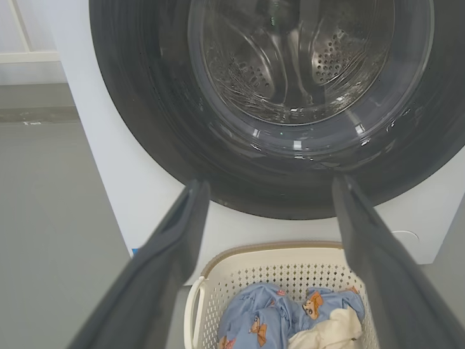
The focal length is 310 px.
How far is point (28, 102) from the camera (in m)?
1.143
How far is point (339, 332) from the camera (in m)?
0.452
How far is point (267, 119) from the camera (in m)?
0.465
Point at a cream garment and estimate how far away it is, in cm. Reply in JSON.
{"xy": [323, 346], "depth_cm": 44.2}
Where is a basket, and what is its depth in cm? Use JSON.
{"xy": [298, 265], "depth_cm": 54.7}
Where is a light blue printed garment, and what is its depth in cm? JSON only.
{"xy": [264, 317], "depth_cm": 47.5}
